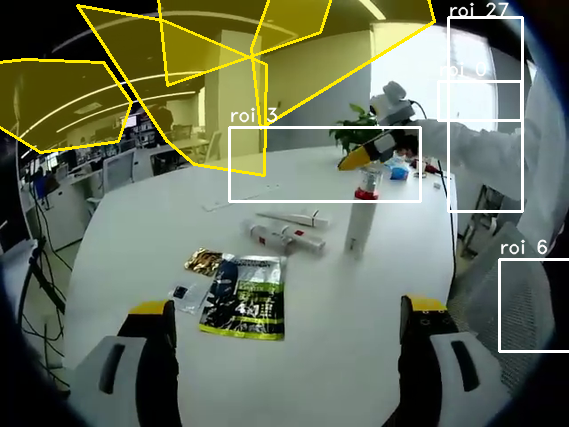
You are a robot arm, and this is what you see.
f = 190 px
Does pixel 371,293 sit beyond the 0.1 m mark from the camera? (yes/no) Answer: Yes.
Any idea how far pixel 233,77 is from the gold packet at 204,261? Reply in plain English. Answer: distance from pixel 233,77 to the gold packet at 204,261 is roughly 3.13 m
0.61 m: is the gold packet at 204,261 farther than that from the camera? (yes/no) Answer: No.
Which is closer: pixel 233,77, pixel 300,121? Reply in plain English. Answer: Measured from the camera, the closer of pixel 233,77 and pixel 300,121 is pixel 233,77.
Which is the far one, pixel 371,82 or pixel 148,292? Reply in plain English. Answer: As for pixel 371,82 and pixel 148,292, the farther away is pixel 371,82.
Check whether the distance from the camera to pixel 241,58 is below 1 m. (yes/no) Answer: No.
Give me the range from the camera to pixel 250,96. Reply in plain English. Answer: The camera is separated from pixel 250,96 by 2.69 m.
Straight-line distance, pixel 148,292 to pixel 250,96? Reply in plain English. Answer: The estimated distance from pixel 250,96 to pixel 148,292 is 3.25 m.
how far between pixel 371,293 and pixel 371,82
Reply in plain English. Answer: The real-world distance between pixel 371,293 and pixel 371,82 is approximately 2.81 m.
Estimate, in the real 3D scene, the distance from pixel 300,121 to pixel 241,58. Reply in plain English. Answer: In the real scene, pixel 300,121 and pixel 241,58 are separated by 1.59 m, point to point.
